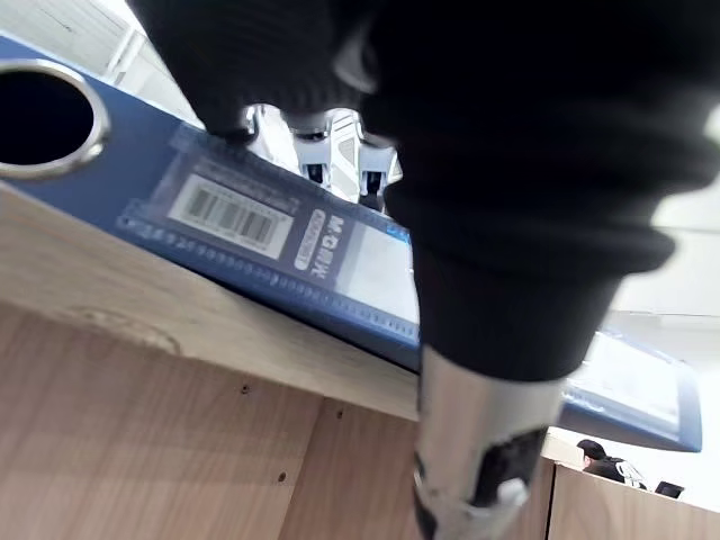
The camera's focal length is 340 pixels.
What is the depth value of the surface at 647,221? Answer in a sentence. The surface at 647,221 appears at a camera distance of 5.4 cm.
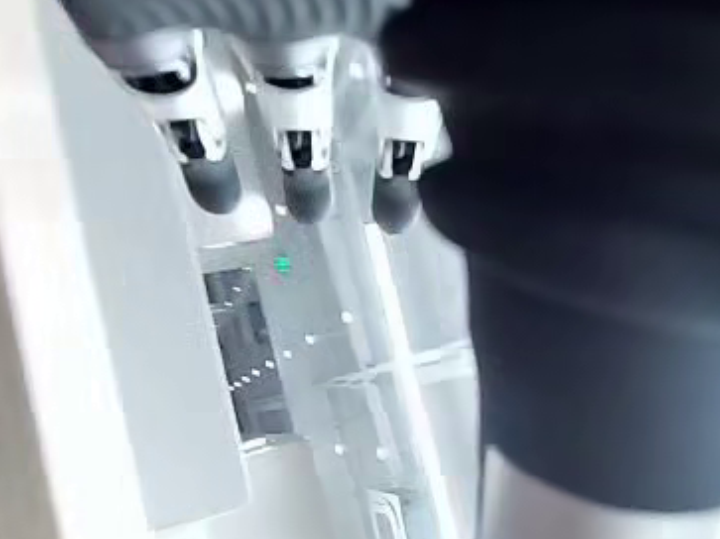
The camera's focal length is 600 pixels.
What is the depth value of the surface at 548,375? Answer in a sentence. The surface at 548,375 appears at a camera distance of 6.2 cm.
